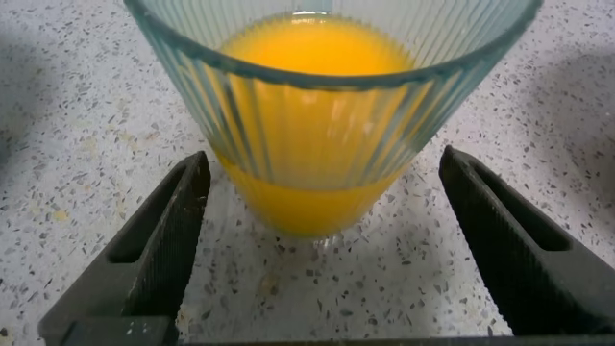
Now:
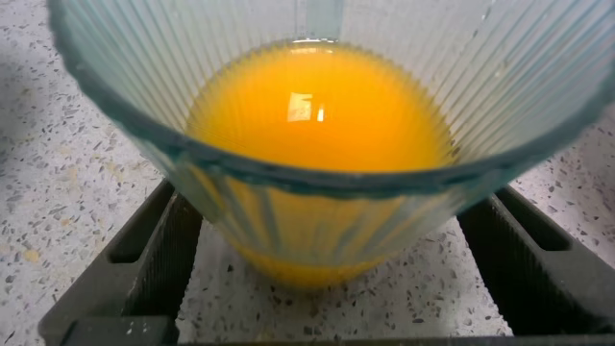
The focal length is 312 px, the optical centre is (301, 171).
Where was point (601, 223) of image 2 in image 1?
[569, 178]
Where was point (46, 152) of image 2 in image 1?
[65, 126]
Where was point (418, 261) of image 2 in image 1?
[406, 214]
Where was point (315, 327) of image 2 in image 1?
[316, 270]
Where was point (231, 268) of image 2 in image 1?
[239, 222]
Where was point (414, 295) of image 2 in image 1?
[403, 241]
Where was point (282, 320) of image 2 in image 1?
[287, 264]
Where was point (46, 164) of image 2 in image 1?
[66, 137]
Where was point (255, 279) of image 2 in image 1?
[261, 231]
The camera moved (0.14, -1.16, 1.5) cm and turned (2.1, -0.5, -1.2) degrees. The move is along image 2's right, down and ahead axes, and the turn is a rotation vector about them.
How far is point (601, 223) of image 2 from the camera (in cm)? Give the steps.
Same point in image 1: (569, 178)
Lens distortion: small
Without the rotation = (569, 178) rotated by (-2.1, 0.5, 1.2) degrees = (574, 195)
Shift in y = 195 - 223 = -28 px
Pixels from centre = 195 - 171 = 24 px
Depth = (focal length * move down - pixels from centre * move ahead) / shift = (312 * (-1.16) - 24 * 1.5) / (-28) = (-361.92 - 36) / (-28) = -397.92 / (-28) = 14.2 cm
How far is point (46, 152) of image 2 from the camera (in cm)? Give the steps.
Same point in image 1: (65, 126)
Lens distortion: small
Without the rotation = (65, 126) rotated by (-2.1, 0.5, 1.2) degrees = (71, 133)
Shift in x = 71 - 46 = 25 px
Pixels from centre = 71 - 301 = -230 px
Depth = (focal length * move right - pixels from centre * move ahead) / shift = (312 * 0.14 - (-230) * 1.5) / 25 = (43.68 - (-345)) / 25 = 388.68 / 25 = 15.5 cm
